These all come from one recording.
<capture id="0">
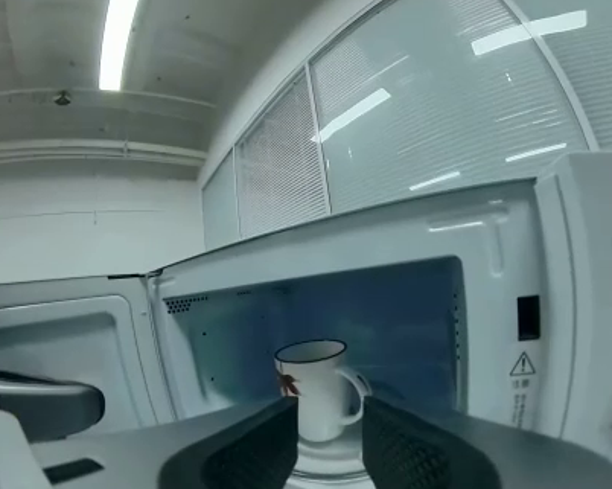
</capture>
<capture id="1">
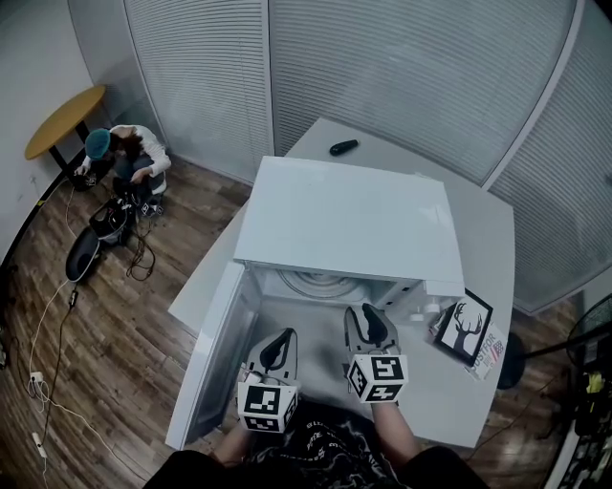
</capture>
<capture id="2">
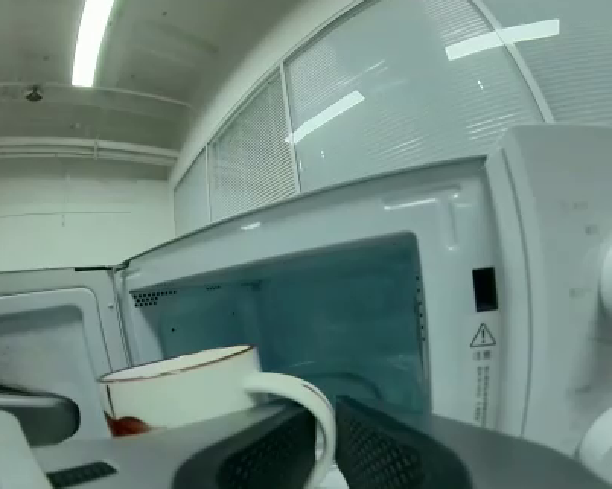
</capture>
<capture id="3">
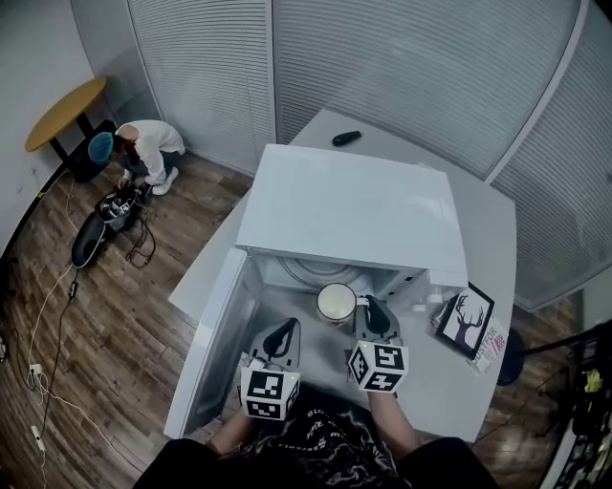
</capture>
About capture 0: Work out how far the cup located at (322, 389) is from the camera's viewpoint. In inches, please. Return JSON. {"value_in": 7.1}
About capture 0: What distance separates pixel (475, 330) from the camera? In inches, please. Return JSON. {"value_in": 3.6}
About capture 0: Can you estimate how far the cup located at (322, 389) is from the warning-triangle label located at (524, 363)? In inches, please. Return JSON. {"value_in": 6.4}
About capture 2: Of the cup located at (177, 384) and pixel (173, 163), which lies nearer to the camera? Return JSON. {"value": "cup located at (177, 384)"}
